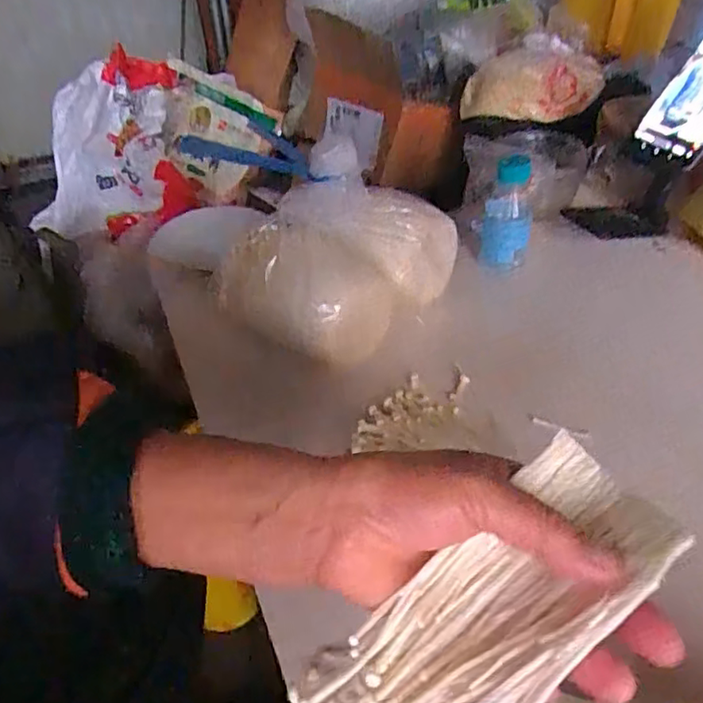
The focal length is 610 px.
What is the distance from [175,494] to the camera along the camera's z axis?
261 millimetres

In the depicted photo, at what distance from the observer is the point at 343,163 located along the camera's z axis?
450 mm

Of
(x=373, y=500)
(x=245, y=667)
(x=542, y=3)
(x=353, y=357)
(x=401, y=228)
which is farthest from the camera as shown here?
(x=542, y=3)

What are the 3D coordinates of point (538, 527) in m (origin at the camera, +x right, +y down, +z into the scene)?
(0.067, 0.063, 0.222)

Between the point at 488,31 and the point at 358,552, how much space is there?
29.29 inches

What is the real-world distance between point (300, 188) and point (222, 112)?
510mm

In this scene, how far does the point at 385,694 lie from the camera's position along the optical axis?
0.774ft

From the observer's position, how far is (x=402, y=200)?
49.2 cm

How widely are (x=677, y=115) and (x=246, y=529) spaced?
1.798 ft

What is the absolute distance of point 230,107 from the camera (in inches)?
35.28

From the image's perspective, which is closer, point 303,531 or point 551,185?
point 303,531

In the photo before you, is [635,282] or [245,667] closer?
[635,282]

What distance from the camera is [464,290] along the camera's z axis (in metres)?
0.587

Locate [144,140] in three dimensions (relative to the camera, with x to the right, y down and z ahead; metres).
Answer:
(-0.291, -0.298, 0.855)

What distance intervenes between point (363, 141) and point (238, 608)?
0.615 metres

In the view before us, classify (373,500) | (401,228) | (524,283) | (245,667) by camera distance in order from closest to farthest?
(373,500) < (401,228) < (524,283) < (245,667)

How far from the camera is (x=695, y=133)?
54.4 centimetres

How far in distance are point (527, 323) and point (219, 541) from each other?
42.1 cm

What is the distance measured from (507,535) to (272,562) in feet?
0.311

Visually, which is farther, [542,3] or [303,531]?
[542,3]

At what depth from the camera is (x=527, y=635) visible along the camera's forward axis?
0.728ft

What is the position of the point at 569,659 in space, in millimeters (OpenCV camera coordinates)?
(73, 103, 208)

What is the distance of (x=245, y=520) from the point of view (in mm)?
251
